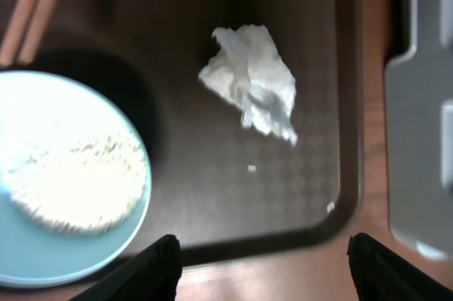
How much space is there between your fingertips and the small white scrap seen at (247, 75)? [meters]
around 0.119 m

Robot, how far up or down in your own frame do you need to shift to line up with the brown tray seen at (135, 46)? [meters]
up by 0.055 m

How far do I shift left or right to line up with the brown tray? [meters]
left by 0.090 m

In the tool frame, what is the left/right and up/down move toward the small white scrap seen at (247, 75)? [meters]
left by 0.010 m, up by 0.038 m

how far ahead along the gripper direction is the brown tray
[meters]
around 0.134 m

